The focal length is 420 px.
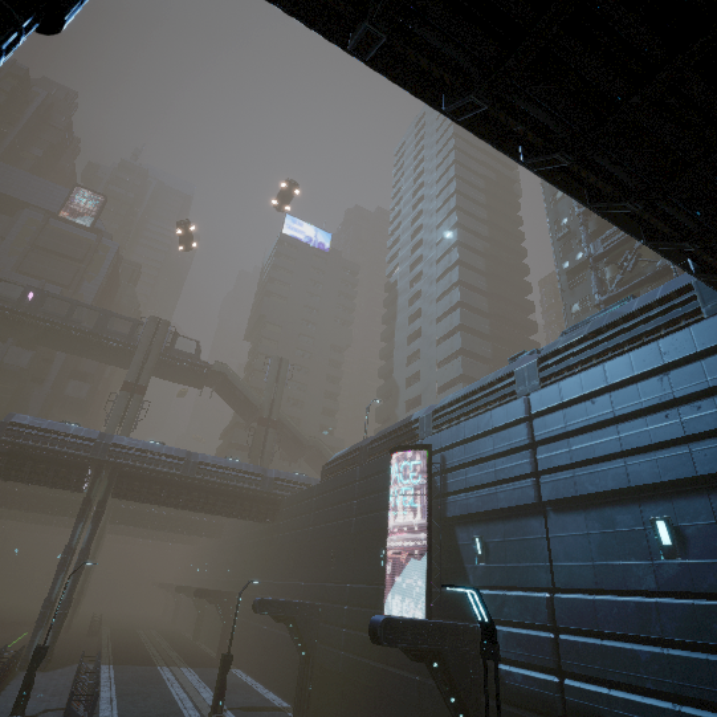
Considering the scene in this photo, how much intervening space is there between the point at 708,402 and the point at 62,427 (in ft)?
112

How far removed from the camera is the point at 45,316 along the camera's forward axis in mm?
42733

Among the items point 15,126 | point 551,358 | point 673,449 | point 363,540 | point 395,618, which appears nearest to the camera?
point 673,449

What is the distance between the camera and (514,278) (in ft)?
174

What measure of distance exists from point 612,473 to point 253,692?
2490 centimetres

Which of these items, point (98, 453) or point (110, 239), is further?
point (110, 239)

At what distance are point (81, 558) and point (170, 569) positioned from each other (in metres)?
59.6

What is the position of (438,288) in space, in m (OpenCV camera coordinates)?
(9.54, -8.37, 51.10)

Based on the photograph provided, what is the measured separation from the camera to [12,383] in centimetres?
4911

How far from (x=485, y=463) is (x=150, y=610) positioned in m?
82.3

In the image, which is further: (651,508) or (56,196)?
(56,196)

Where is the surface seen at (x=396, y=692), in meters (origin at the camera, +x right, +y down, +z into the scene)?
(1.43, 12.37, 15.45)

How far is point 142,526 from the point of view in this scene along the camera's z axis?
151 ft

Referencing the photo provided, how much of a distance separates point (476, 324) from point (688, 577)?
3813 cm

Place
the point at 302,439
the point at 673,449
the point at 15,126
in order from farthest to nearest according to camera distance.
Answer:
the point at 15,126
the point at 302,439
the point at 673,449

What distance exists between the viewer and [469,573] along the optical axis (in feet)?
47.4

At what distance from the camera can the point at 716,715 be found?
25.9 feet

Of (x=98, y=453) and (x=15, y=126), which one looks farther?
(x=15, y=126)

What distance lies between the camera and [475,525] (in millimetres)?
14939

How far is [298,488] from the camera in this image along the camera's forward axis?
114ft

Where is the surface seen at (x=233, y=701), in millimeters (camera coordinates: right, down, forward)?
(-6582, 18173, 21991)

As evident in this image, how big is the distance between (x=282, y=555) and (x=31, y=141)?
90.9 meters

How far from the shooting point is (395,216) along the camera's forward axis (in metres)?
71.9
